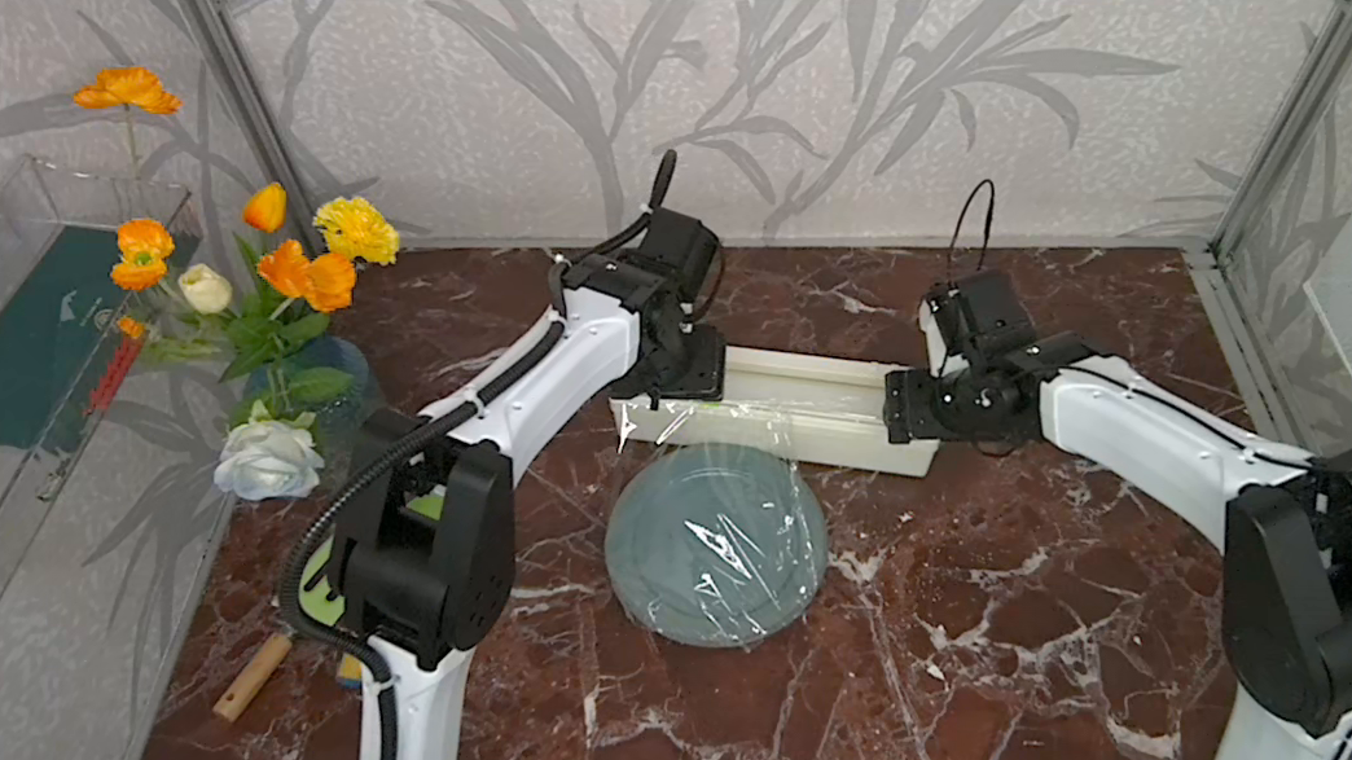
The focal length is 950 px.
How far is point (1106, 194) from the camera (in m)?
1.22
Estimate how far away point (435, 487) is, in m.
0.58
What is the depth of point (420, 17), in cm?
102.1
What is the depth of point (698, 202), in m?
1.22
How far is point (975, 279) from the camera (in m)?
0.76
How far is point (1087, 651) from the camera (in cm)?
89.5
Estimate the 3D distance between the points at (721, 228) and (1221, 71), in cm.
61.6
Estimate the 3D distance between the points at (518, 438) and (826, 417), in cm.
46.0
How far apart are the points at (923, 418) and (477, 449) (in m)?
0.45
